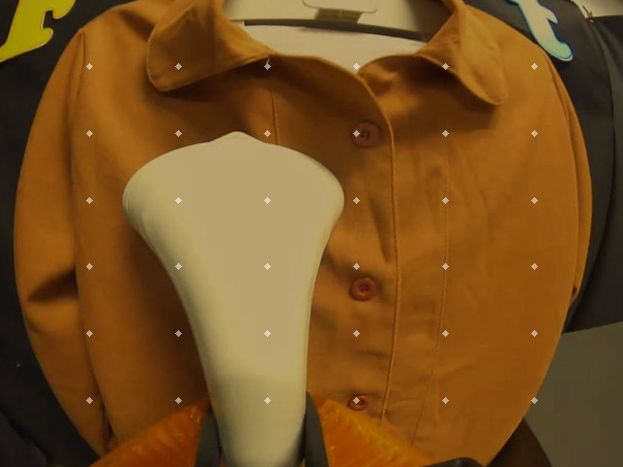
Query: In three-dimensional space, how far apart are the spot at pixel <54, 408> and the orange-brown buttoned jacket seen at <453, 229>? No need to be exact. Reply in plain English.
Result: They're about 100 cm apart.
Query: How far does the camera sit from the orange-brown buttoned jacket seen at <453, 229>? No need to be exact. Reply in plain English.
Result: Approximately 20 cm.
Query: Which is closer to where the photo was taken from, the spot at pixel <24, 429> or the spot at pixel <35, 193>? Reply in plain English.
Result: Closer: the spot at pixel <35, 193>
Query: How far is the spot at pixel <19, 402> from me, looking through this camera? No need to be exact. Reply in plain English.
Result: It's about 55 cm away.
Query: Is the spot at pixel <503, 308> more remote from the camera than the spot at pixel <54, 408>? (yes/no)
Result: no
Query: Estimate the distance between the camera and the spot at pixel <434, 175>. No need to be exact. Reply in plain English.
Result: Maybe 19 cm.
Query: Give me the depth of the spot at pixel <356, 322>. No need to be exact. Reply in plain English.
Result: Looks like 20 cm.
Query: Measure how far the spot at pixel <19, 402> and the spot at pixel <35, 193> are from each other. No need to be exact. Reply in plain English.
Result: They're about 91 cm apart.
